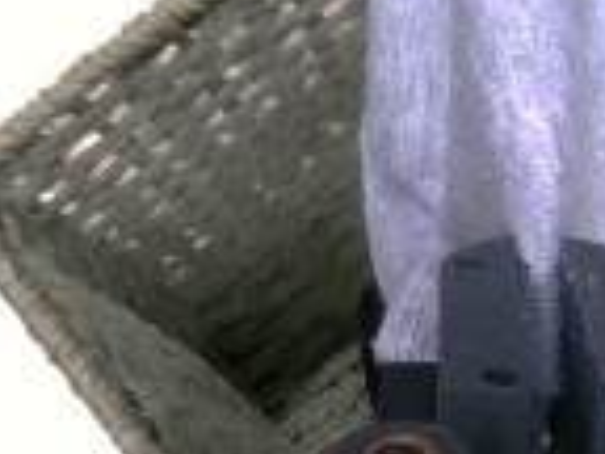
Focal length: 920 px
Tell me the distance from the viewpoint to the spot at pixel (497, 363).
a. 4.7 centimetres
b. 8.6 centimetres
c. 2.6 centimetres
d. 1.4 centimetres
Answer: b.
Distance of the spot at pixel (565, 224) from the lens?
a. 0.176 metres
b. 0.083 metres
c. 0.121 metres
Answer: c.
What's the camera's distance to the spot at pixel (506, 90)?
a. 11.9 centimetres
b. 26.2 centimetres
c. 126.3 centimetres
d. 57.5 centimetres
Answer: a.
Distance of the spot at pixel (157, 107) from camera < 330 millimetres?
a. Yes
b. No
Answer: a.
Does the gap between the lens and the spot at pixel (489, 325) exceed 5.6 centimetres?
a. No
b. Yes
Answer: b.
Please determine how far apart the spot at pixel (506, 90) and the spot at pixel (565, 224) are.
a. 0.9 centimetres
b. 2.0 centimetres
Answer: b.
